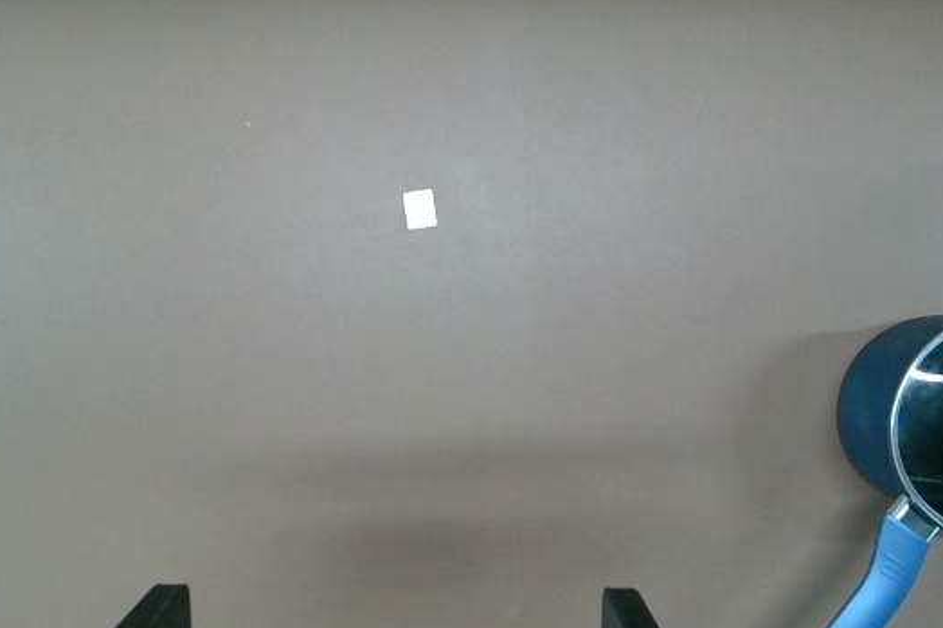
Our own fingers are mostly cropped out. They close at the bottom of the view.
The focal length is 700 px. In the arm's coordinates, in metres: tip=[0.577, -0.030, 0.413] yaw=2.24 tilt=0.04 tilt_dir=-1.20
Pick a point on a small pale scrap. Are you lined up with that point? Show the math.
Small pale scrap: at (422, 209)
Spot straight below the gripper: (452, 373)
Gap right in the picture ≈ -0.022 m
Gap up in the picture ≈ 0.136 m
Picture right, in the arm's axes = (cos(yaw), sin(yaw)) = (cos(2.24), sin(2.24)) = (-0.620, 0.784)
Picture up, in the arm's axes = (-sin(yaw), cos(yaw)) = (-0.784, -0.620)
Move = gap right * picture right + gap up * picture up = -0.022 * (-0.620, 0.784) + 0.136 * (-0.784, -0.620) = (-0.093, -0.102) m
Goal = tip + move = (0.577, -0.030) + (-0.093, -0.102) = (0.484, -0.132) m
Distance to move = sqrt((-0.093)^2 + (-0.102)^2) = 0.138 m
Lined up (within 0.02 m)? 0.138 >= 0.02, so no
